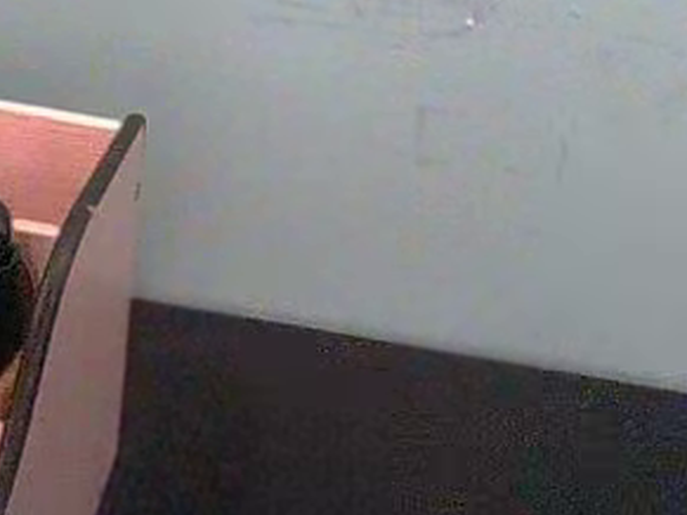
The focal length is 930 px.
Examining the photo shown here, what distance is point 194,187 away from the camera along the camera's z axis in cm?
43.1

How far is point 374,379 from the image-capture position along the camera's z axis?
0.430m

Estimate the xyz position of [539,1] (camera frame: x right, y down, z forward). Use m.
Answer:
(0.076, -0.099, 0.391)

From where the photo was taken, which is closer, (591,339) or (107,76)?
(107,76)

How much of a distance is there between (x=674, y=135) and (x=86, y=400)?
27.8 cm

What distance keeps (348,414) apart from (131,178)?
16.4 centimetres

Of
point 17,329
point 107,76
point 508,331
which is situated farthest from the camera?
point 508,331

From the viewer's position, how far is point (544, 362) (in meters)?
0.474

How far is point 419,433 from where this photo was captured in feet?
1.316

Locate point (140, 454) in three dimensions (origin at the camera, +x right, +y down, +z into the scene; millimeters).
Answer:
(-80, 77, 354)

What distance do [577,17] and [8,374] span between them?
0.275 m

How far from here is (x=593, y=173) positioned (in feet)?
1.398

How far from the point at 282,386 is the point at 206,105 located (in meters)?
0.128

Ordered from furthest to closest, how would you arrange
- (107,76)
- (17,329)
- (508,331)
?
1. (508,331)
2. (107,76)
3. (17,329)

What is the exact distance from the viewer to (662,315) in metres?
0.460

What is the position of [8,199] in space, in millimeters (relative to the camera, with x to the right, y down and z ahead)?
(-108, -19, 295)

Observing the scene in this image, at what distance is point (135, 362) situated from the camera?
0.408 meters

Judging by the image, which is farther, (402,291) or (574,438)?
(402,291)

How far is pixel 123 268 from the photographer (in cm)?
29.9

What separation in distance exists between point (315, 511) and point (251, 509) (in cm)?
2.5

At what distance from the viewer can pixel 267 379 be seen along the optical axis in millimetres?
414

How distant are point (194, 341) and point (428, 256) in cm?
11.6

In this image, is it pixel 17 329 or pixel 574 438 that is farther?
pixel 574 438
